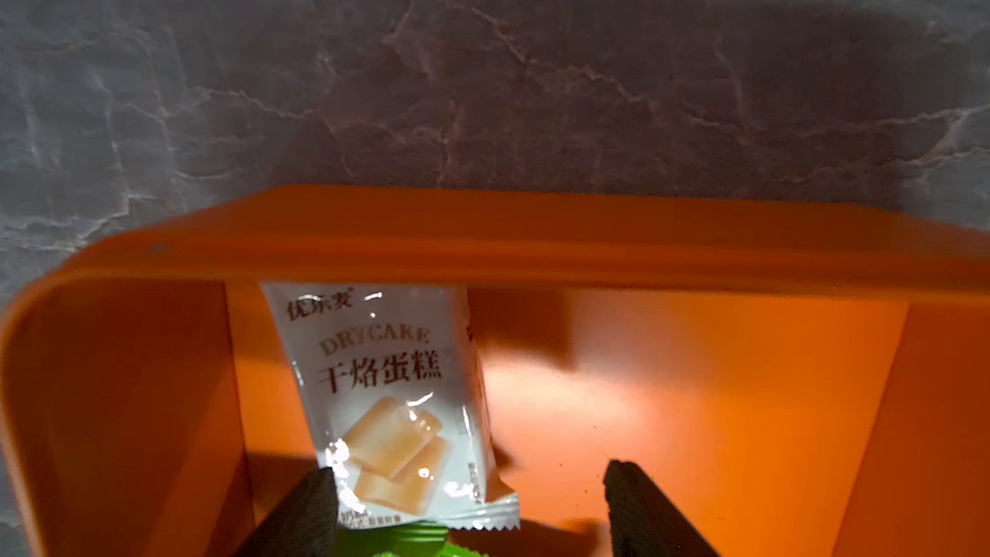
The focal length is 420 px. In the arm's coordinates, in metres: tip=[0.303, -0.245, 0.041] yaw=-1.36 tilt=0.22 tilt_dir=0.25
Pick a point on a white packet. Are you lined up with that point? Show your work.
White packet: at (395, 394)
Spot straight below the gripper: (473, 447)
Gap right in the picture ≈ -0.018 m
Gap up in the picture ≈ 0.016 m
Picture right, in the arm's axes = (cos(yaw), sin(yaw)) = (cos(-1.36), sin(-1.36)) = (0.209, -0.978)
Picture up, in the arm's axes = (-sin(yaw), cos(yaw)) = (0.978, 0.209)
Move = gap right × picture right + gap up × picture up = -0.018 × (0.209, -0.978) + 0.016 × (0.978, 0.209) = (0.012, 0.021) m
Target = tip + move = (0.303, -0.245) + (0.012, 0.021) = (0.315, -0.224) m
Length of the move = √(0.012² + 0.021²) = 0.024 m
Lined up (within 0.02 m)? 0.024 ≥ 0.02, so no
